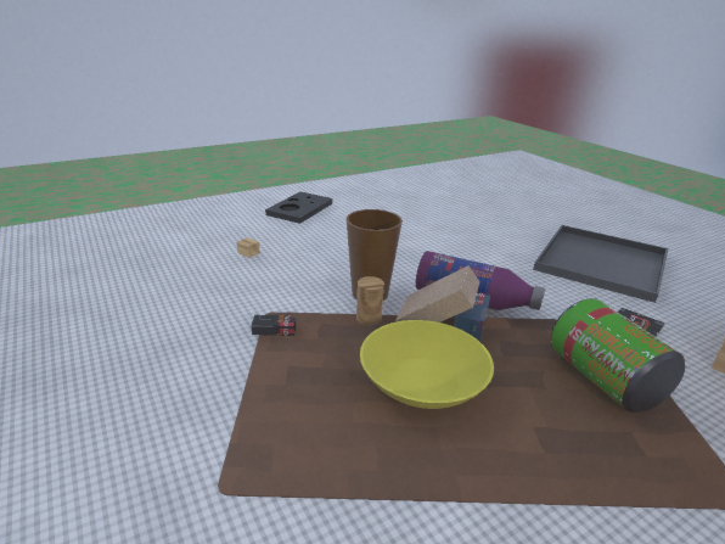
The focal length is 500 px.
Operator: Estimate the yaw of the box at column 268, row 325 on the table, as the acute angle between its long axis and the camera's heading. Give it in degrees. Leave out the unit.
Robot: 89
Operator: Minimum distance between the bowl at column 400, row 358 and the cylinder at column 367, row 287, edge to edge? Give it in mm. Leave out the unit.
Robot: 50
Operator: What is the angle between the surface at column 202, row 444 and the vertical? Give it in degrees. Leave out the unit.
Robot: 90
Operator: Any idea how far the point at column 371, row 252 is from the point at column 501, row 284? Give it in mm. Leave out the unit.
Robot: 169
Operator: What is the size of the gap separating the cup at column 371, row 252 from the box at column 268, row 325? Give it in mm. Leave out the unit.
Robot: 101
